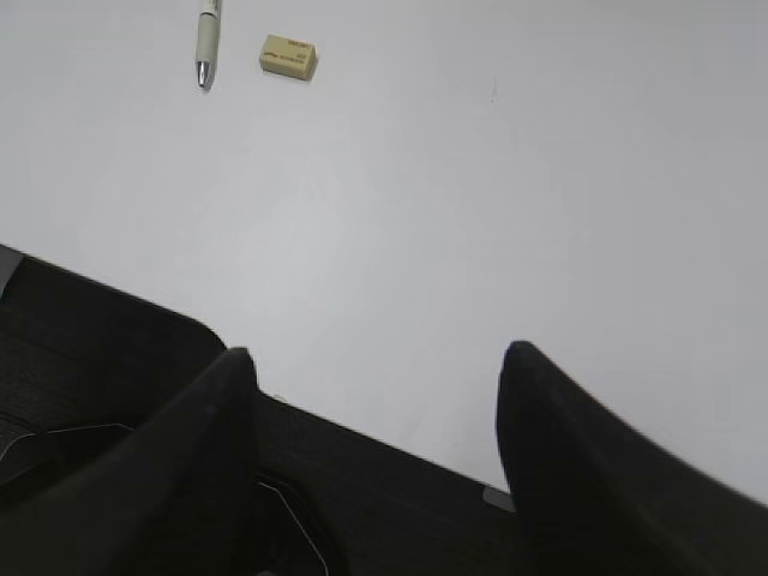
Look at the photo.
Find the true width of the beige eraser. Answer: 2.2 cm.
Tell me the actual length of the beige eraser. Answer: 3.5 cm.
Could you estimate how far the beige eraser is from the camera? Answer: 38.3 cm.
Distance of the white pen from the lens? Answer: 38.9 cm.
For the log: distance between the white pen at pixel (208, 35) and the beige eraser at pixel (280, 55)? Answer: 5.1 cm.
